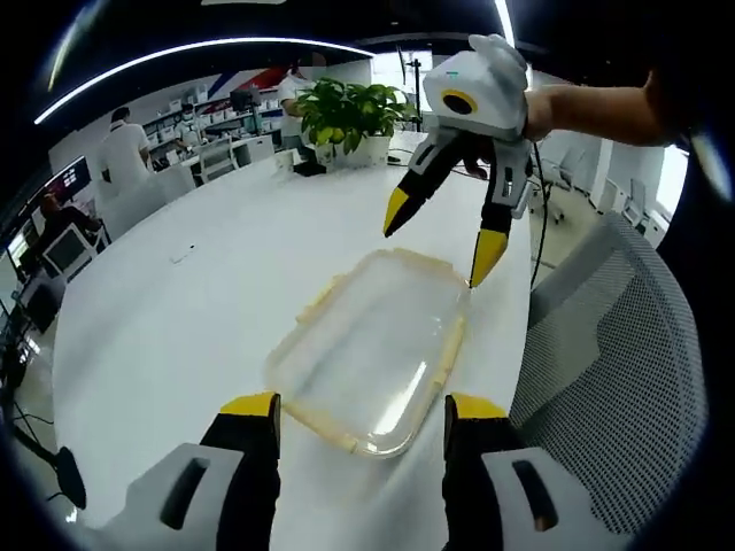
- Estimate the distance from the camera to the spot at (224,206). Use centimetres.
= 57.5
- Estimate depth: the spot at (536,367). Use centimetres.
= 23.1
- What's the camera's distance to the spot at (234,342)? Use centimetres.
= 24.3
